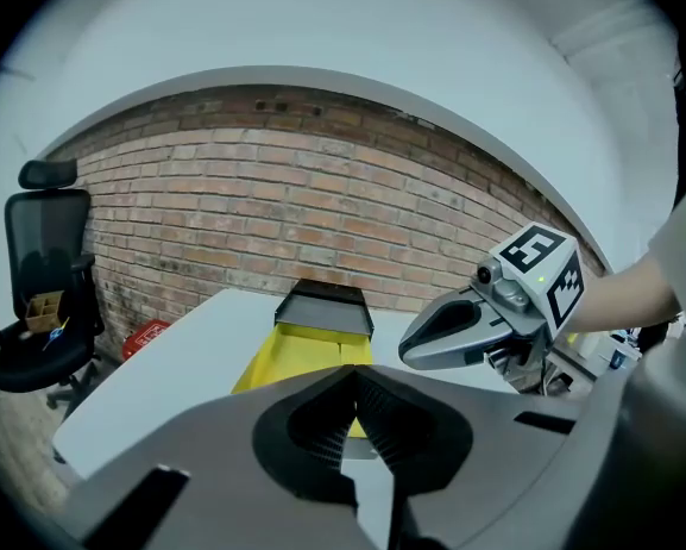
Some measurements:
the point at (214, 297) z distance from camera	48.9 centimeters
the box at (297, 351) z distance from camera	34.2 centimeters
